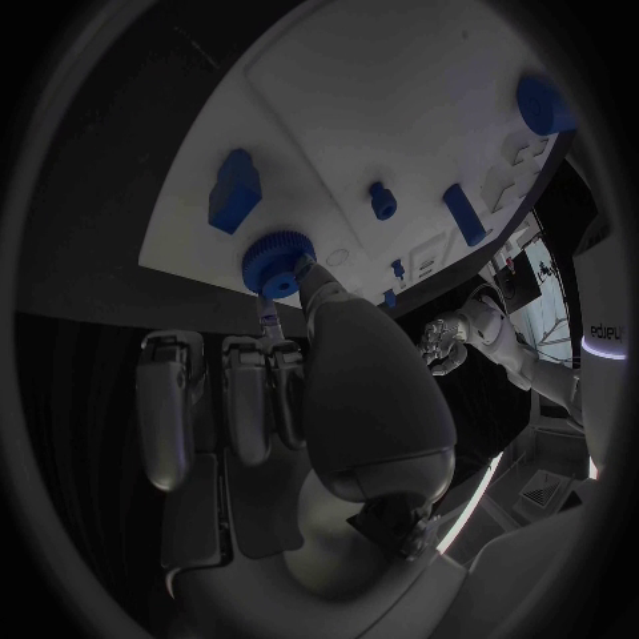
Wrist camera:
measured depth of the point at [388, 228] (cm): 12.9
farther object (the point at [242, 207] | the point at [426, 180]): point at [426, 180]
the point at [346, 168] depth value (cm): 7.5
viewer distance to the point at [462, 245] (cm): 22.3
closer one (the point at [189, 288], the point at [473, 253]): point at [189, 288]
